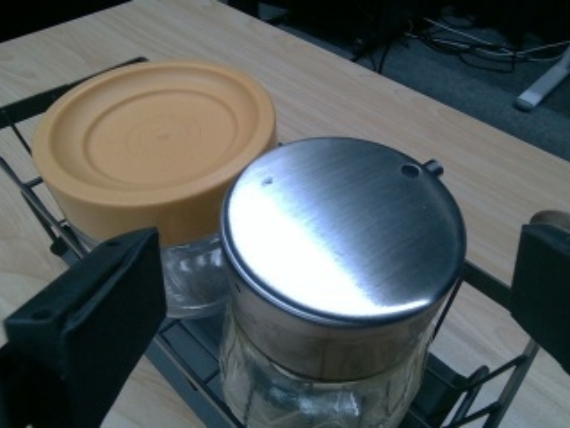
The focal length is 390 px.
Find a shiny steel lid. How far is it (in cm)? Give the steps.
Position in the image: (344, 234)
Edges: (221, 225), (463, 237)
Size in the image = sqrt((463 - 221)^2 + (237 - 225)^2) = 242 px
Actual size: about 4.9 cm
Depth = focal length * actual size / size in the image = 390 * 4.9 / 242 = 7.9 cm
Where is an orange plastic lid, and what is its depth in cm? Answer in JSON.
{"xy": [150, 138], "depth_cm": 13.3}
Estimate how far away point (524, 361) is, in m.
0.114
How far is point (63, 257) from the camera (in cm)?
24.3
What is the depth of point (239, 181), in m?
0.085
